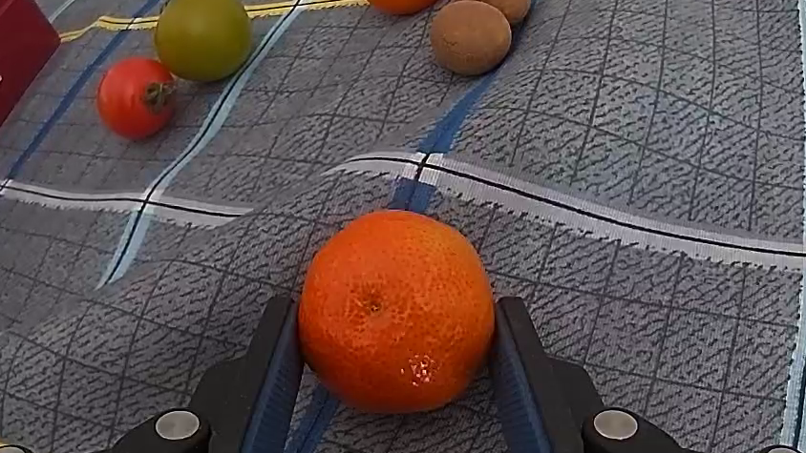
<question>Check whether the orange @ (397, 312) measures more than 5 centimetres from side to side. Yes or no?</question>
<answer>No.</answer>
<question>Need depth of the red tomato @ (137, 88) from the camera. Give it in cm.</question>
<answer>19.7 centimetres.</answer>
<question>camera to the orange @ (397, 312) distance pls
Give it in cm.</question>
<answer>10.2 centimetres.</answer>
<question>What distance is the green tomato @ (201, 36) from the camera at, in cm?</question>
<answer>20.4 centimetres.</answer>
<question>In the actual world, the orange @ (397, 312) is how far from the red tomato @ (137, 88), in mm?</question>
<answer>143 millimetres.</answer>
